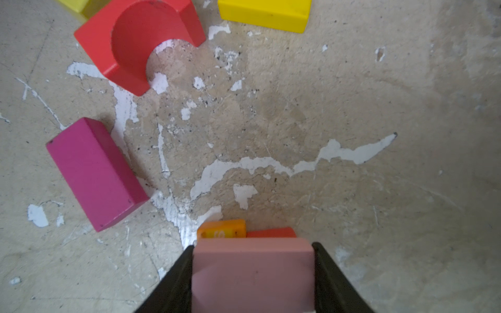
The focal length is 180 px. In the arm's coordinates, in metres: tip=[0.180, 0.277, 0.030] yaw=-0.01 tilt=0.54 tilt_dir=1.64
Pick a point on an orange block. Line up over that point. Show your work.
Orange block: pixel (222, 229)
Where the gripper would land: (249, 241)
Error right in the picture ≈ -0.015 m
Error up in the picture ≈ 0.011 m
Picture right, in the arm's axes = (cos(yaw), sin(yaw)) = (cos(-0.01), sin(-0.01)) = (1.000, -0.010)
Picture up, in the arm's axes = (-sin(yaw), cos(yaw)) = (0.010, 1.000)
Move = error right × picture right + error up × picture up = -0.015 × (1.000, -0.010) + 0.011 × (0.010, 1.000) = (-0.015, 0.011) m
Goal = tip + move = (0.180, 0.277) + (-0.015, 0.011) = (0.165, 0.288) m
Length of the move = √((-0.015)² + 0.011²) = 0.019 m
Lined up before the move (within 0.02 m)? 0.019 < 0.02, so yes
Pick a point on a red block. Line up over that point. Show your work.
Red block: pixel (270, 232)
Where the gripper would land: (249, 241)
Error right in the picture ≈ 0.014 m
Error up in the picture ≈ 0.005 m
Picture right, in the arm's axes = (cos(yaw), sin(yaw)) = (cos(-0.01), sin(-0.01)) = (1.000, -0.010)
Picture up, in the arm's axes = (-sin(yaw), cos(yaw)) = (0.010, 1.000)
Move = error right × picture right + error up × picture up = 0.014 × (1.000, -0.010) + 0.005 × (0.010, 1.000) = (0.014, 0.005) m
Goal = tip + move = (0.180, 0.277) + (0.014, 0.005) = (0.194, 0.282) m
Length of the move = √(0.014² + 0.005²) = 0.015 m
Lined up before the move (within 0.02 m)? 0.015 < 0.02, so yes
